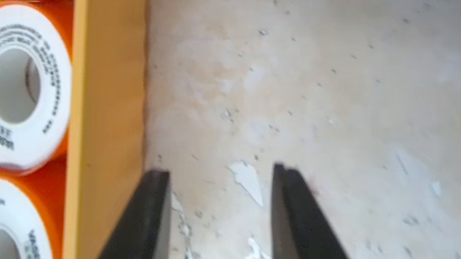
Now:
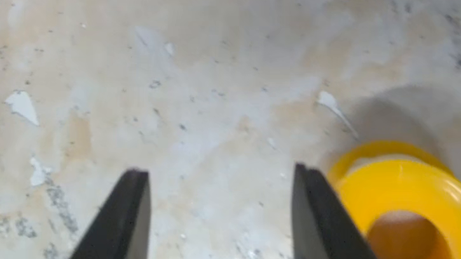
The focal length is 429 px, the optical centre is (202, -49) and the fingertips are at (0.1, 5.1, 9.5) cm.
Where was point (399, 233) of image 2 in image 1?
out of view
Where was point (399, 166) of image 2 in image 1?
out of view
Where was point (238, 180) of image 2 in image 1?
out of view
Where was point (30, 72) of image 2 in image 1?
[261, 147]
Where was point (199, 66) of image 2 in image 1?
out of view
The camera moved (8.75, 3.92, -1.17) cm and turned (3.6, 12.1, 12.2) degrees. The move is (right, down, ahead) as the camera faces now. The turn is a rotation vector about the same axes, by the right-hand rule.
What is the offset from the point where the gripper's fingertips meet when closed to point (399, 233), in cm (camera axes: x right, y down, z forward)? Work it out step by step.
Same point in image 1: out of view, so can't triangulate
Depth ≈ 15.9 cm
Right of the camera ≈ 7.3 cm
Down from the camera ≈ 9.8 cm
Offset = (right, down, depth) - fingertips = (7.3, 9.8, 15.9) - (0.1, 5.1, 9.5) = (7.2, 4.7, 6.4) cm
Between the fingers? no
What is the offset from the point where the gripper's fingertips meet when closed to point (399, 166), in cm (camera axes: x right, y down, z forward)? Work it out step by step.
Same point in image 1: out of view, so can't triangulate
Depth ≈ 13.8 cm
Right of the camera ≈ 6.4 cm
Down from the camera ≈ 6.5 cm
Offset = (right, down, depth) - fingertips = (6.4, 6.5, 13.8) - (0.1, 5.1, 9.5) = (6.3, 1.4, 4.3) cm
Between the fingers? no
